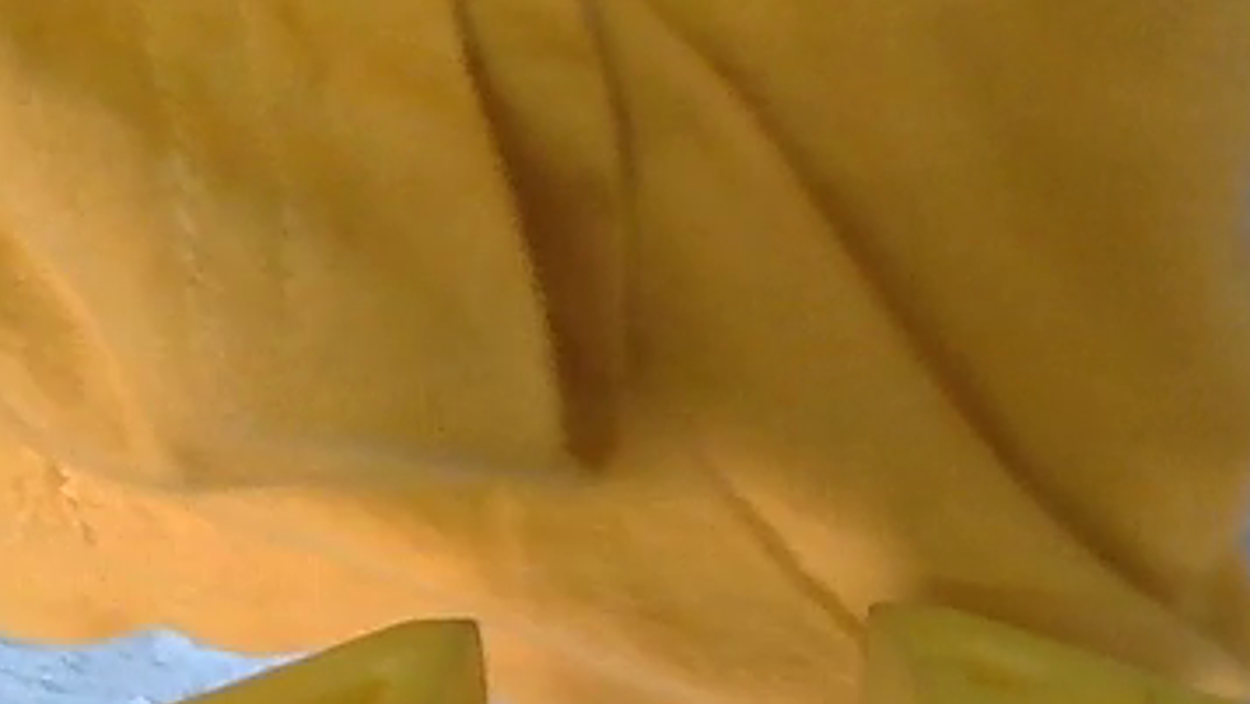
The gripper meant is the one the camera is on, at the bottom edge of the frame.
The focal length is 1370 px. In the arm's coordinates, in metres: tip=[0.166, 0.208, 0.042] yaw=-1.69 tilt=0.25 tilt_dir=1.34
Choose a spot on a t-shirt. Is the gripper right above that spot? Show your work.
T-shirt: pixel (414, 22)
Where the gripper would land: (742, 481)
Error right in the image ≈ -0.024 m
Error up in the image ≈ 0.039 m
Image right, in the arm's axes = (cos(yaw), sin(yaw)) = (cos(-1.69), sin(-1.69)) = (-0.119, -0.993)
Image up, in the arm's axes = (-sin(yaw), cos(yaw)) = (0.993, -0.119)
Move = error right * image right + error up * image up = -0.024 * (-0.119, -0.993) + 0.039 * (0.993, -0.119) = (0.042, 0.019) m
New position = tip + move = (0.166, 0.208) + (0.042, 0.019) = (0.208, 0.227) m
Distance to move = sqrt(0.042^2 + 0.019^2) = 0.046 m
Lined up (within 0.02 m)? 0.046 >= 0.02, so no
